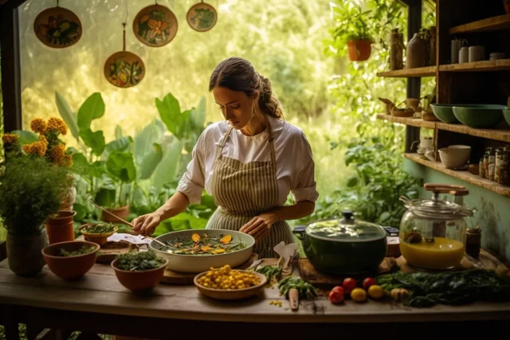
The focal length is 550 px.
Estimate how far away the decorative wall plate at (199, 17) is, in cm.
485.9
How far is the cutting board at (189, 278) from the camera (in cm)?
216.6
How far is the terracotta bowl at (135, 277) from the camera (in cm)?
202.3
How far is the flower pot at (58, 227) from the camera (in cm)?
248.2
